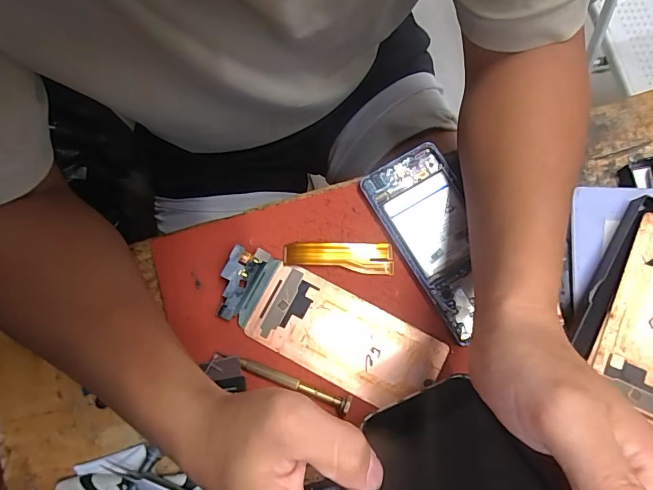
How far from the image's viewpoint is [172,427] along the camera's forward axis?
0.711 feet

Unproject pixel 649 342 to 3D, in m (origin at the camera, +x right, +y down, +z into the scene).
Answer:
(0.242, 0.073, 0.304)

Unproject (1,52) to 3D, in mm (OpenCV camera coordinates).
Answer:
(-177, -105, 221)

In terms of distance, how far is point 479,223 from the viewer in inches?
10.96

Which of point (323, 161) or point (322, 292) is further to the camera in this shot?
point (323, 161)

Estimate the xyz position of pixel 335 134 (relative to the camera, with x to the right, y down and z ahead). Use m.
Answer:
(0.012, -0.142, 0.524)

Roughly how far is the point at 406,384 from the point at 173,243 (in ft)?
0.728

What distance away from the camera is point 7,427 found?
0.316 meters

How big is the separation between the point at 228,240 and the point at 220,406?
0.156 m

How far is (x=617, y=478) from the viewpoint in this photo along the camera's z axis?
0.460 ft

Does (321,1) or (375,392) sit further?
(375,392)

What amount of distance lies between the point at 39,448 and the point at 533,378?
35.6 cm

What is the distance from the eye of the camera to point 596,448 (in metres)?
0.147

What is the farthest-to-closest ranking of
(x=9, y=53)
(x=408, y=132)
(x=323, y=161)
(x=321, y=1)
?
(x=323, y=161)
(x=408, y=132)
(x=321, y=1)
(x=9, y=53)

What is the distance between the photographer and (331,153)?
21.60 inches

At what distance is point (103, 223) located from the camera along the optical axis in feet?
1.052

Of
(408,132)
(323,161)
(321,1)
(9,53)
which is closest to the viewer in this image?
(9,53)

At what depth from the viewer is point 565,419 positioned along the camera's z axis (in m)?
0.154

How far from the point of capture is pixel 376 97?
48.5 centimetres

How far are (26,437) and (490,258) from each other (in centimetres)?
36.8

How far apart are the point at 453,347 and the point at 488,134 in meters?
0.165

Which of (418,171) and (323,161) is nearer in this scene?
(418,171)

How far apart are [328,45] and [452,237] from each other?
0.651 feet
